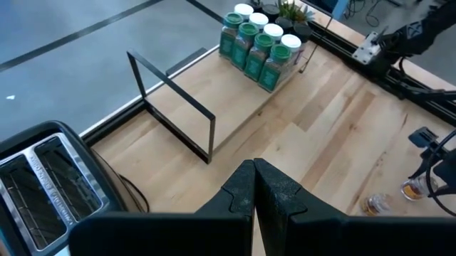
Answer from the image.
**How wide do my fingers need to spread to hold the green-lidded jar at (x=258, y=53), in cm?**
Approx. 4.0 centimetres.

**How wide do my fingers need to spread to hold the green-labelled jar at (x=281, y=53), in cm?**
Approx. 4.1 centimetres.

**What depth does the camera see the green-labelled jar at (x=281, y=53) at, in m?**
Approx. 0.479 metres.

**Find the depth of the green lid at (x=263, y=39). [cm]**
Approx. 49.3 centimetres.

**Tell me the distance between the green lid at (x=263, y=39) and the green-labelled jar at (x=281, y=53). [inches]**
Approx. 2.0 inches.

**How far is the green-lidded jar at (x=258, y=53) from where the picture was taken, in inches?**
Approx. 19.8 inches.

